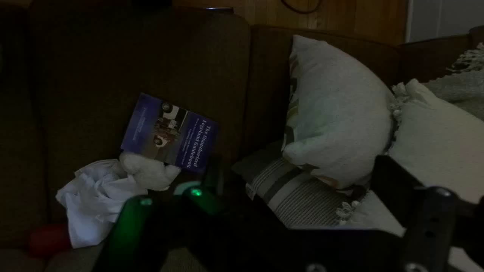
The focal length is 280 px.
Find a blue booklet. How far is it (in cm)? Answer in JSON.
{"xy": [170, 132], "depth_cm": 74.7}
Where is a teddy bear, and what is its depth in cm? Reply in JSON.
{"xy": [149, 171], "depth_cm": 70.7}
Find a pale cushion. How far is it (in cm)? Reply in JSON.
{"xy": [340, 121], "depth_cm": 60.9}
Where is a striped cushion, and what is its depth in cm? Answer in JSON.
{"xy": [298, 198], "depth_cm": 72.1}
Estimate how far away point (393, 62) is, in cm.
93.4
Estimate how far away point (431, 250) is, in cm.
7.6
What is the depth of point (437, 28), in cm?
133.8
